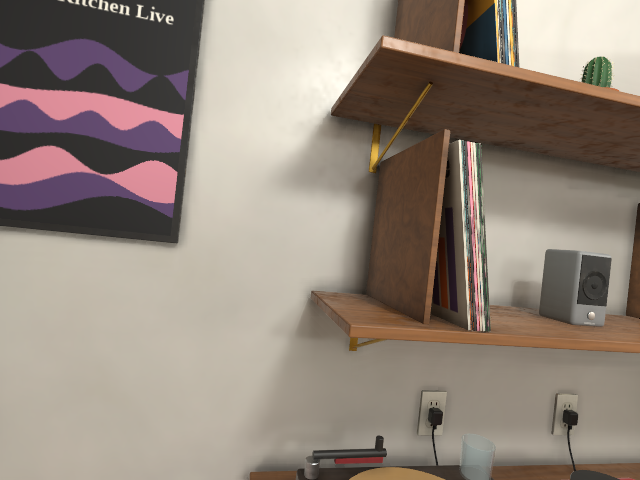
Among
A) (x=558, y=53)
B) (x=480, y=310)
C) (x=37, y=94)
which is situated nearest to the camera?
(x=480, y=310)

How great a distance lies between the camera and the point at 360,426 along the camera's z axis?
903mm

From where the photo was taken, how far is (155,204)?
2.559ft

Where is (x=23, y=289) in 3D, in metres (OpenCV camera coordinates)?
(-0.610, 0.102, 0.747)

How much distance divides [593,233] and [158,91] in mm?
1189

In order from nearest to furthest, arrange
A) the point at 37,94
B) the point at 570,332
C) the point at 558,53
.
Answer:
the point at 570,332, the point at 37,94, the point at 558,53

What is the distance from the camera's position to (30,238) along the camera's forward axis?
0.748m

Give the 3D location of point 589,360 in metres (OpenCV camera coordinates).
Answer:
(0.771, 0.345, 1.039)

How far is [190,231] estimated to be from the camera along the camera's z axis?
811 mm

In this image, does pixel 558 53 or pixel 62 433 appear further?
pixel 558 53

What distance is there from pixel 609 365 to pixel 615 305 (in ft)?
0.574

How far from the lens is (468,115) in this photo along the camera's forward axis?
77.4 centimetres

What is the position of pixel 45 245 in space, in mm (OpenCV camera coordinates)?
(-569, 11, 754)

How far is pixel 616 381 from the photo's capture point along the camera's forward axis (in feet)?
3.479

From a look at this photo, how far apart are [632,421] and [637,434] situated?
0.149 feet

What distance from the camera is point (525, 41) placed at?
3.195 feet

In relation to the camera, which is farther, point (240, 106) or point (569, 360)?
point (569, 360)

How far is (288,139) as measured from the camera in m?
0.851

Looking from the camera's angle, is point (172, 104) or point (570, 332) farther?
point (172, 104)

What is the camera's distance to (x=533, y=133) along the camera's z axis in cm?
83.9

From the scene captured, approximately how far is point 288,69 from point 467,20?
1.276 ft

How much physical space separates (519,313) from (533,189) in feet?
1.158

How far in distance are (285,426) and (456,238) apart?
1.970 feet
